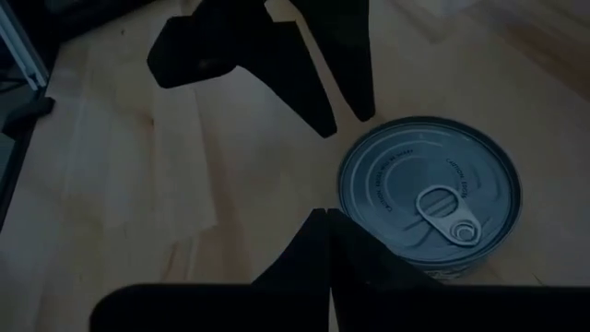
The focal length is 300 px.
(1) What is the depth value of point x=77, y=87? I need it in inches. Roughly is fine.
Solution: Its depth is about 14 inches.
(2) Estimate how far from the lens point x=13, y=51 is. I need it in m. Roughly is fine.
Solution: 0.37 metres, roughly.
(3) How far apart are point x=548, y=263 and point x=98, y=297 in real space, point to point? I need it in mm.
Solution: roughly 263 millimetres
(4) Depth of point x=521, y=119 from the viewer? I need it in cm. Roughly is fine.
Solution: About 19 centimetres.
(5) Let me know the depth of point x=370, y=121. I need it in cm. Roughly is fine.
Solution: Its depth is about 22 centimetres.
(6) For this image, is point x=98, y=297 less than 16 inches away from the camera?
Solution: Yep.
